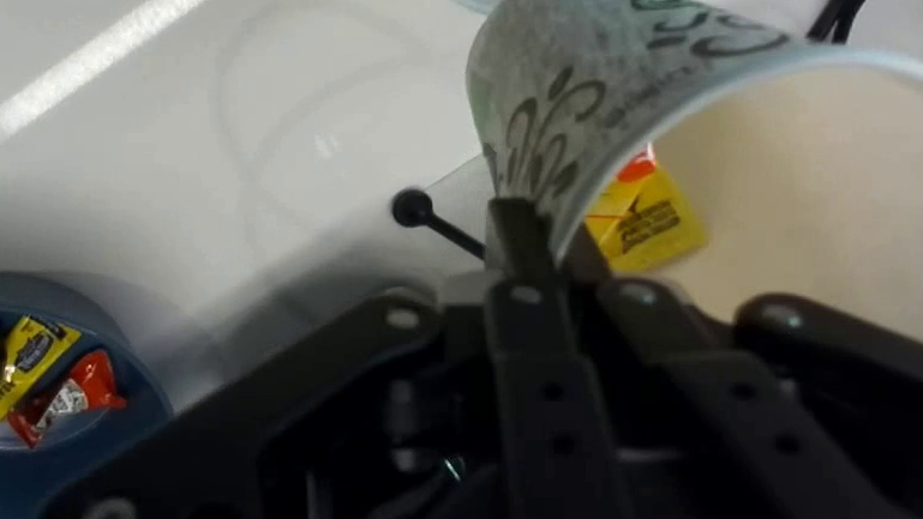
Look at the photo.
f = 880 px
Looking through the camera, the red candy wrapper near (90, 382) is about 47 cm away.
